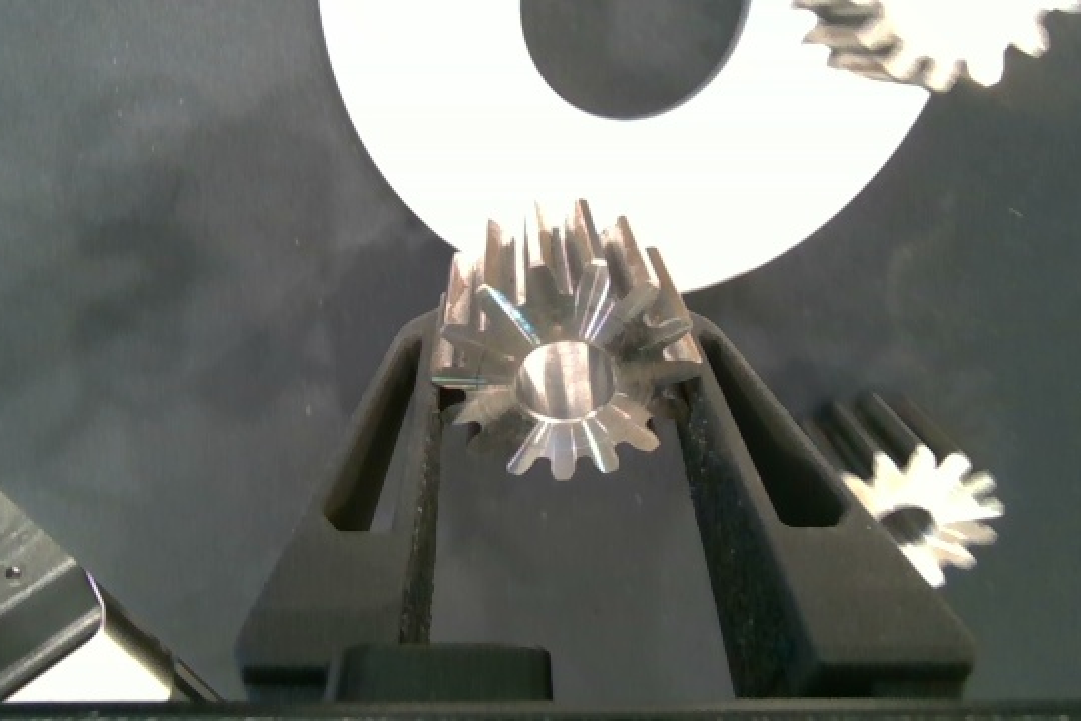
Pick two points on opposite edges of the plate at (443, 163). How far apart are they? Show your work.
Real size ≈ 12.5 cm
Edges: (365, 146), (897, 146)
Size in pixels = 897 - 365 = 532 px
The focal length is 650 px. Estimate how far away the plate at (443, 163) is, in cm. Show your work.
Distance from the camera = focal length * real size / size in pixels = 650 * 12.5 / 532 = 15.3 cm
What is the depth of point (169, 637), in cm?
24.6
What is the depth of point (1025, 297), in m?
0.170
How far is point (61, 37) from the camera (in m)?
0.153
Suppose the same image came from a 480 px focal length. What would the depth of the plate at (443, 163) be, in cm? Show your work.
Distance from the camera = focal length * real size / size in pixels = 480 * 12.5 / 532 = 11.3 cm
